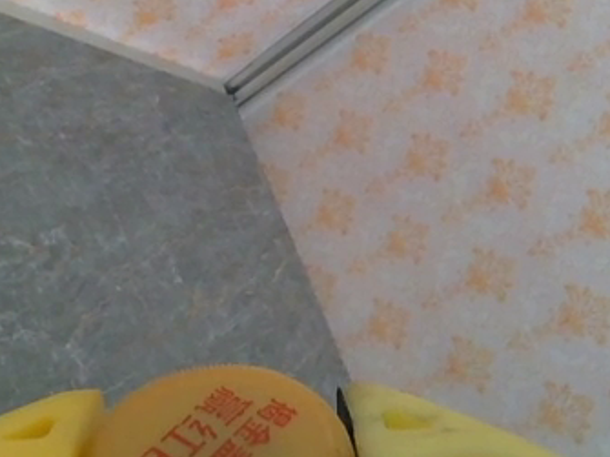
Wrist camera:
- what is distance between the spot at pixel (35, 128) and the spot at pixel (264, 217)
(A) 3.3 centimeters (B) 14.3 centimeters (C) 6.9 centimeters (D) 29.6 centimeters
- D
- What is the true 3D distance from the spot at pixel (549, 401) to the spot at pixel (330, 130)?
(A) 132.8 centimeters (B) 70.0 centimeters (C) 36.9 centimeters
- C
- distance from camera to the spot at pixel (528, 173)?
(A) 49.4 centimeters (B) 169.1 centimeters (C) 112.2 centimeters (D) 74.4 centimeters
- D
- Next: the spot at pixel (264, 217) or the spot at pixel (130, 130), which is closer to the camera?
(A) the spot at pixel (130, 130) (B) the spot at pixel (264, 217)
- A
